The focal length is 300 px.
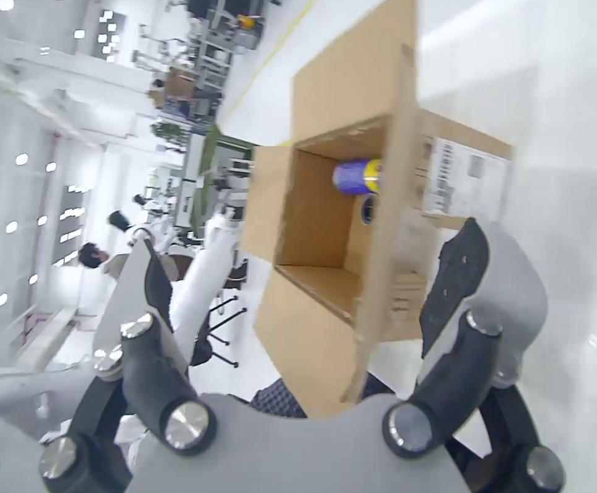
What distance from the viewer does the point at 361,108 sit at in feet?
1.093

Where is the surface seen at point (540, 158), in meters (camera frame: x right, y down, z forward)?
(0.271, -0.098, 0.298)

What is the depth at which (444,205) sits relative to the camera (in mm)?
291

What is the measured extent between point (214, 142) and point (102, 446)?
199.6cm

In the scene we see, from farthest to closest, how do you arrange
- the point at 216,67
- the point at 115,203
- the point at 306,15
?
1. the point at 115,203
2. the point at 216,67
3. the point at 306,15

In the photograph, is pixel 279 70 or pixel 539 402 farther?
pixel 279 70

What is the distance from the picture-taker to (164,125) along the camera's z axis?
5481mm

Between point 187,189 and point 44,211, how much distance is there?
5621 millimetres

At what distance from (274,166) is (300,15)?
3243mm

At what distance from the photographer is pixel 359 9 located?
1893 mm

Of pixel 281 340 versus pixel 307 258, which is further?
pixel 307 258

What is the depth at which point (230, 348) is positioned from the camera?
322.2cm

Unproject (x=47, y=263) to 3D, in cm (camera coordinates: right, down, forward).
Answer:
(-502.3, 35.0, 588.9)

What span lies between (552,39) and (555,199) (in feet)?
0.610

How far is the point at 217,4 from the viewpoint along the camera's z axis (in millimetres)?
3729

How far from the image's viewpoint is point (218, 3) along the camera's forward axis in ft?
12.199

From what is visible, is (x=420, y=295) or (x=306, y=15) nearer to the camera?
(x=420, y=295)

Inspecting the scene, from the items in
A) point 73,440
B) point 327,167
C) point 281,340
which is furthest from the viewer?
point 327,167

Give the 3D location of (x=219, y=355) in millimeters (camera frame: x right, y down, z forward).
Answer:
(-877, 1187, 3347)

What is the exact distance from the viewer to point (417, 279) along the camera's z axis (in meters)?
0.298

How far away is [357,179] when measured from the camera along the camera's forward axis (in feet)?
1.589

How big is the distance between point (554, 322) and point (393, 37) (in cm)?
33.4

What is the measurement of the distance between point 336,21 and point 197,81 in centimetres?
358.2
